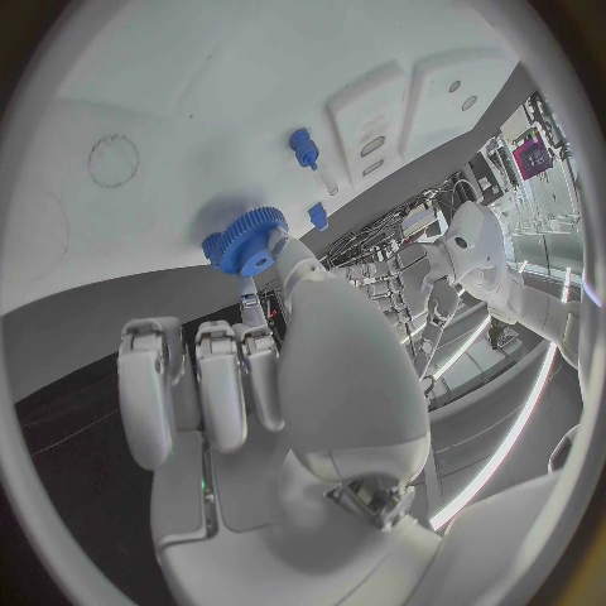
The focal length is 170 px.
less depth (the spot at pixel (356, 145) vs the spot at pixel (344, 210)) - The spot at pixel (356, 145).
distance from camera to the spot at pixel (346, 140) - 0.10m.
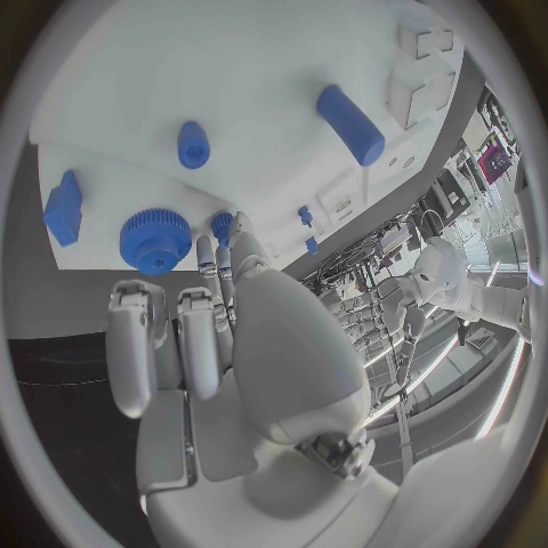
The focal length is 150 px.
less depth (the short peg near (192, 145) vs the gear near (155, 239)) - The short peg.
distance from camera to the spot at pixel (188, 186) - 0.09m.
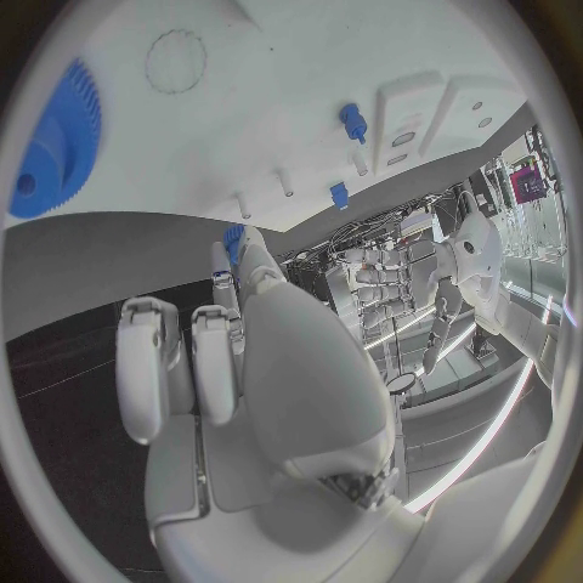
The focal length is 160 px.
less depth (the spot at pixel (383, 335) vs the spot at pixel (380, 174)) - The spot at pixel (380, 174).
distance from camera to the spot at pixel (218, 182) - 0.11m.
